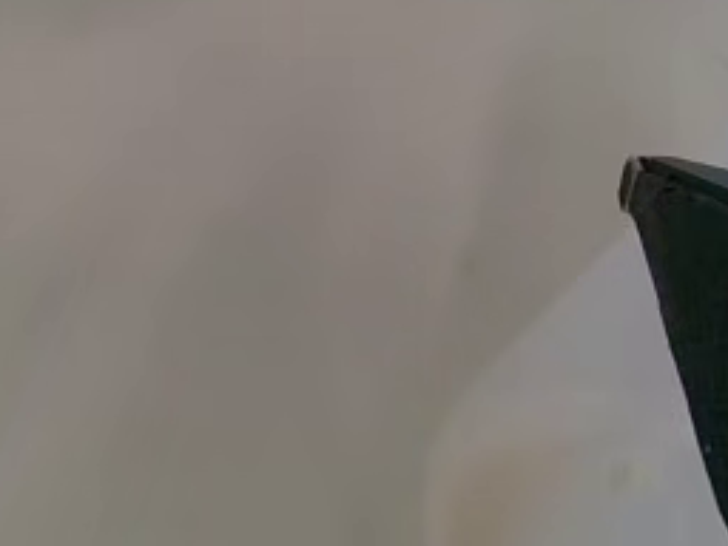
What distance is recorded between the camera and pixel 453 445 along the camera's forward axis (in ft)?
0.757

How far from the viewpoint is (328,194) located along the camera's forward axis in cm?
28.3

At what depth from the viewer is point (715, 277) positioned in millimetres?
94

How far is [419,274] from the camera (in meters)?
0.268

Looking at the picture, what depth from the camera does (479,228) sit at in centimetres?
28.6

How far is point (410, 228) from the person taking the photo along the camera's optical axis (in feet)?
0.918

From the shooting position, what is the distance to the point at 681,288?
10.1cm

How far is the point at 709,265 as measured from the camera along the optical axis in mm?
96

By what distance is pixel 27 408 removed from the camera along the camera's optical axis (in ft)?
0.698

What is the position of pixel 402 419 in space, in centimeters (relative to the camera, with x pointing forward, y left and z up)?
(23.3, -0.7, -2.9)
